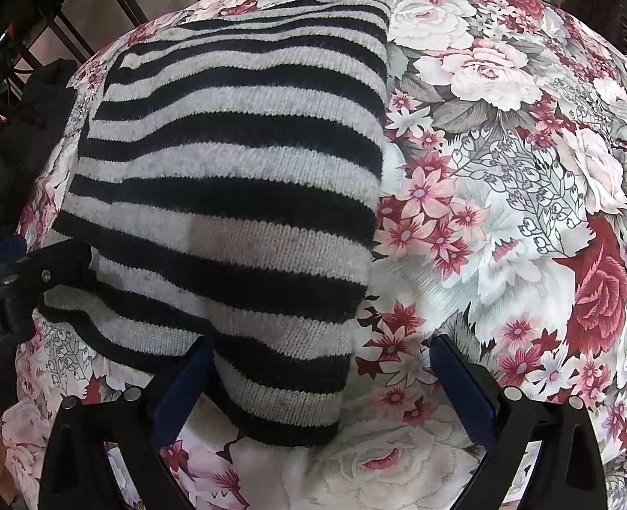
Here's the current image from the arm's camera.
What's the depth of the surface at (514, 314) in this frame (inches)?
Around 3.8 inches.

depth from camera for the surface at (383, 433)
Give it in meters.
Roughly 0.095 meters from the viewpoint.

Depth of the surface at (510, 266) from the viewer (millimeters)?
Depth: 105 millimeters.

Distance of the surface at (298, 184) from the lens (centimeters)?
Close to 9.3 centimeters.

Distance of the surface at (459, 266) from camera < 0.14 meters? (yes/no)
yes

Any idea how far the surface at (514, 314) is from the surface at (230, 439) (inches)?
~5.9 inches

